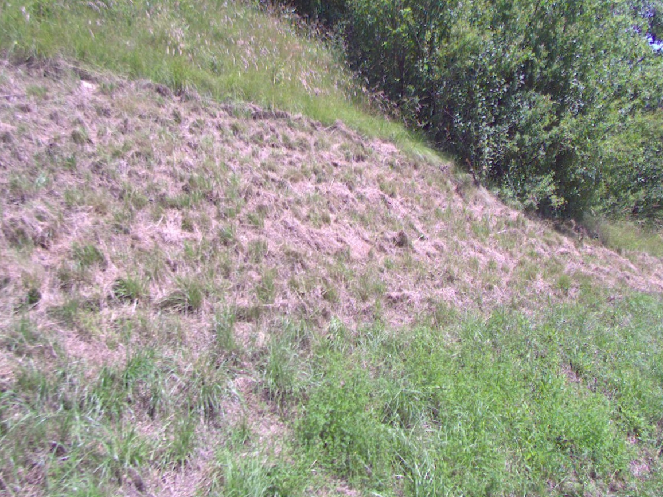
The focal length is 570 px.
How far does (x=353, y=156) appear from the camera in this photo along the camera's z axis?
24.8 ft

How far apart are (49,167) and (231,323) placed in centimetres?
193

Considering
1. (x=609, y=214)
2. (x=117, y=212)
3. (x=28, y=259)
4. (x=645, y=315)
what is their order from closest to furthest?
(x=28, y=259), (x=117, y=212), (x=645, y=315), (x=609, y=214)

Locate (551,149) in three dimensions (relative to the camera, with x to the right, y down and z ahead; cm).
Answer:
(359, -156, 949)

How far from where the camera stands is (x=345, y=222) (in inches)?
218

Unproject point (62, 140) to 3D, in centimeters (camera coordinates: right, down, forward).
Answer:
(-218, -84, 460)

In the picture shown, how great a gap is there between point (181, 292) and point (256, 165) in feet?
8.23

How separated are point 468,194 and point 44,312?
6543mm

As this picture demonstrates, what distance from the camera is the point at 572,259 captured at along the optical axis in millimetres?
7826

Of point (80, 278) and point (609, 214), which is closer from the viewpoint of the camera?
point (80, 278)

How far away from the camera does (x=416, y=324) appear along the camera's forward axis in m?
4.31

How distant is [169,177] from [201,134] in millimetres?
1078

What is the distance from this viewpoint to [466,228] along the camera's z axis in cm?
714

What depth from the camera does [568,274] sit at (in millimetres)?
6868

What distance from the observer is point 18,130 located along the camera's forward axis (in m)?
4.47

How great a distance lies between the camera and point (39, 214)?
358cm

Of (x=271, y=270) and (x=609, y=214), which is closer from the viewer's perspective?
(x=271, y=270)

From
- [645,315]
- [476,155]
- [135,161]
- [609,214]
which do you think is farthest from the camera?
[609,214]

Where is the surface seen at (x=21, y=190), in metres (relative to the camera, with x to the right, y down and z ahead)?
(-2.10, -0.38, 3.82)

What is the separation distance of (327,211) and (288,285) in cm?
154

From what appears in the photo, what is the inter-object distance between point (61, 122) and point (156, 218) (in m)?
1.51

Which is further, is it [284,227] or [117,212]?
[284,227]

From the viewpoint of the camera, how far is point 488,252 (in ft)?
21.5
